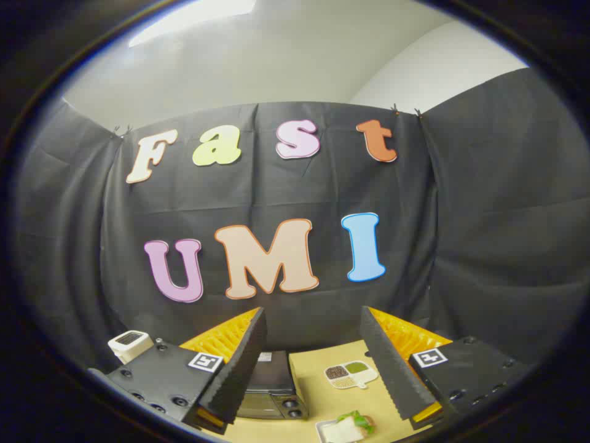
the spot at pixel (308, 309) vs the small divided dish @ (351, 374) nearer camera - the small divided dish @ (351, 374)
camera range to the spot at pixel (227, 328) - 11 cm
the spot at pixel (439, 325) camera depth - 70 cm
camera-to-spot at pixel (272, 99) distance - 234 cm
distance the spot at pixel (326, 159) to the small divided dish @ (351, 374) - 97 cm
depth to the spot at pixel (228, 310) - 70 cm
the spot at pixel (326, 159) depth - 82 cm
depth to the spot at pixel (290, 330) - 71 cm
